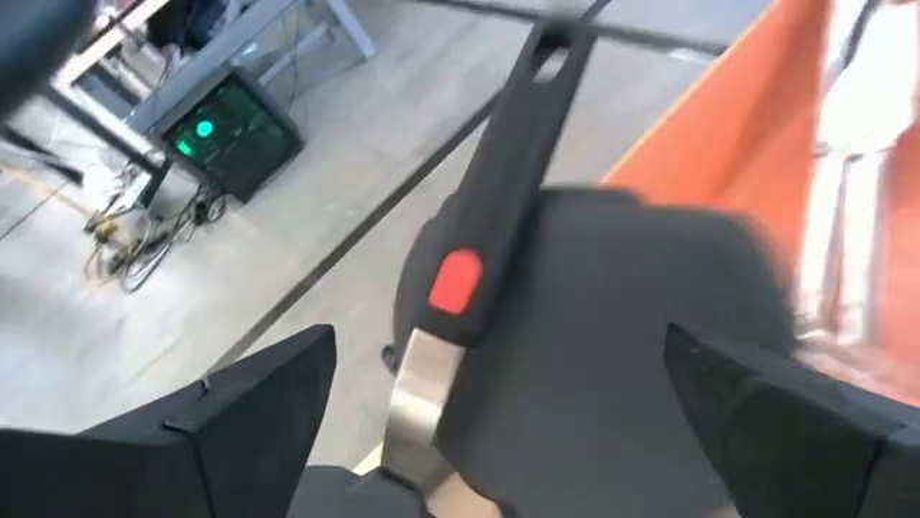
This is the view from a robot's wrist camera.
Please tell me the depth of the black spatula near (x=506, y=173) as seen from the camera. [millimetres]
Depth: 149 millimeters.
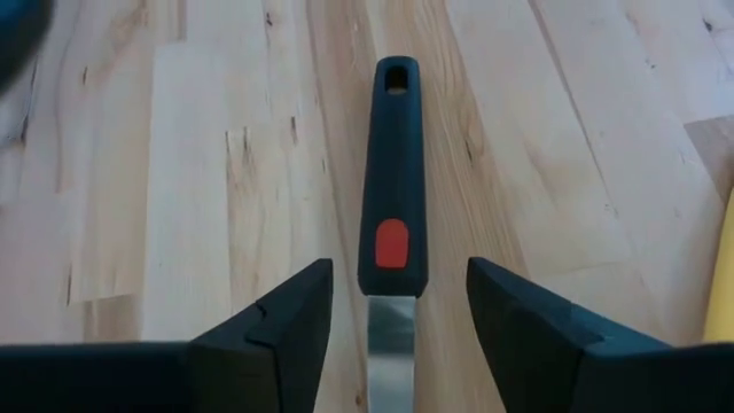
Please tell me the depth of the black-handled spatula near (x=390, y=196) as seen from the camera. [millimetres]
Depth: 147 millimeters.
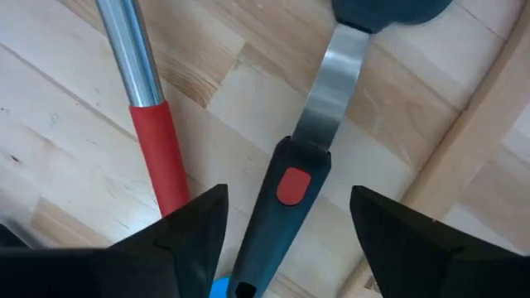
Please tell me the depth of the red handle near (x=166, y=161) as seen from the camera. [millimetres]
Depth: 148 millimeters.
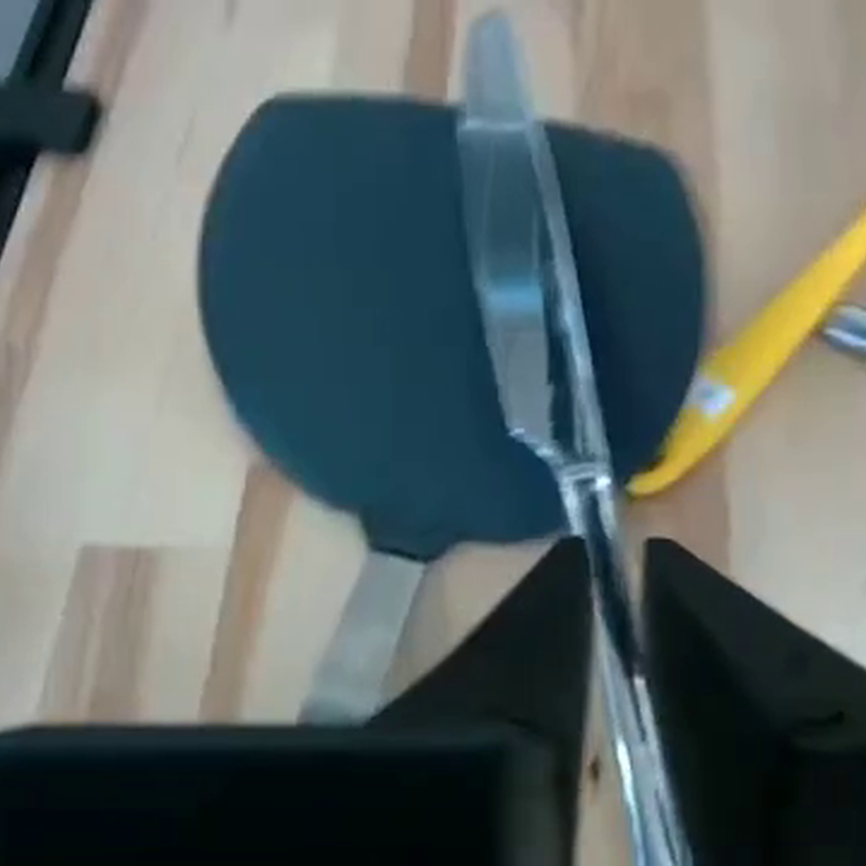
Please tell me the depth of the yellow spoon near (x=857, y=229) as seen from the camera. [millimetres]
Depth: 223 millimeters.
